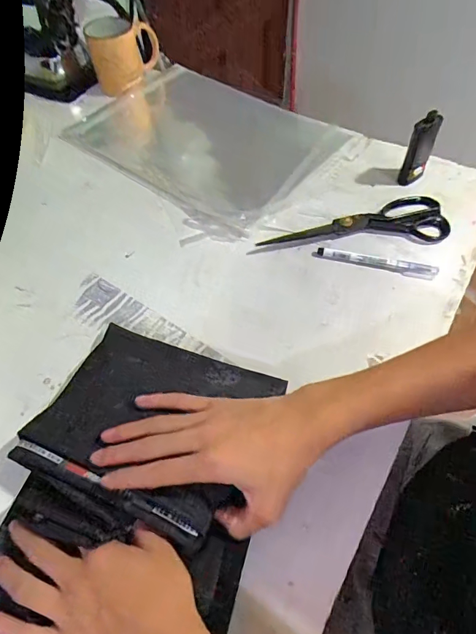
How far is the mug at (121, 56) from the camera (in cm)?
74.0
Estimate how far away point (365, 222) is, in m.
0.534
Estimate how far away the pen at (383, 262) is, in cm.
51.0
